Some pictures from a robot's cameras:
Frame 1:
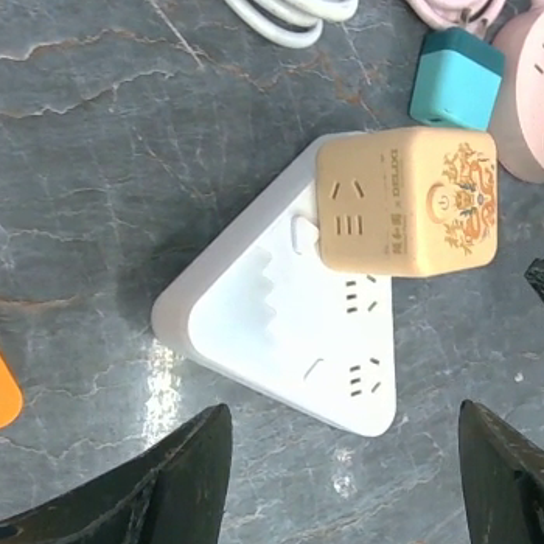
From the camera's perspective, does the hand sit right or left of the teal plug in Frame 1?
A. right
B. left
B
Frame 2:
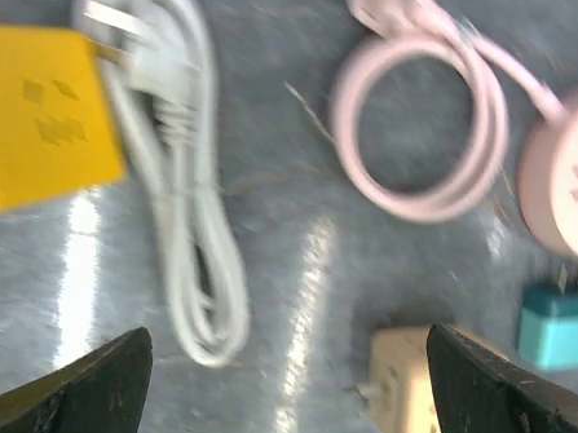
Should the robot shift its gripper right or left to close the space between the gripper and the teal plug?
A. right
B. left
A
